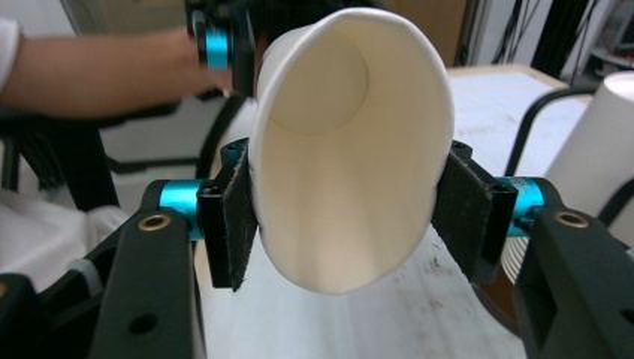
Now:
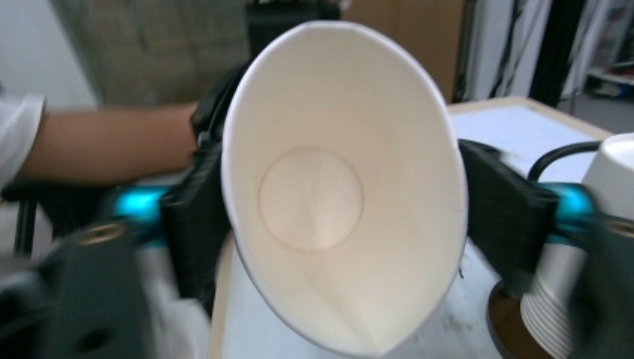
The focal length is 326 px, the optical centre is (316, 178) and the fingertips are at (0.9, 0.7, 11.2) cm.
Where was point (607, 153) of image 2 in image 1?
[607, 87]
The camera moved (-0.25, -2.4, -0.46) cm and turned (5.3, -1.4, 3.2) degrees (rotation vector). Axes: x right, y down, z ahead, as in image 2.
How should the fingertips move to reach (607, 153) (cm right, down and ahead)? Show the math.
Same point in image 1: (607, 87)
Lens distortion: small
Without the rotation = (607, 87) rotated by (-5.3, 1.4, -3.2) degrees = (610, 101)
Disparity in y = 101 − 153 = -52 px
Pixels from centre = 101 − 178 = -77 px
Depth = (focal length × move down − pixels from centre × move ahead) / disparity = (326 × (-2.4) − (-77) × (-0.46)) / (-52) = (-782.4 − 35.42) / (-52) = -817.82 / (-52) = 15.7 cm
Right of the camera ≈ 14.2 cm
Down from the camera ≈ -1.2 cm
From the fingertips = (right, down, depth) − fingertips = (14.2, -1.2, 15.7) − (0.9, 0.7, 11.2) = (13.3, -1.9, 4.5) cm
Would the fingertips close on that exact spot? no
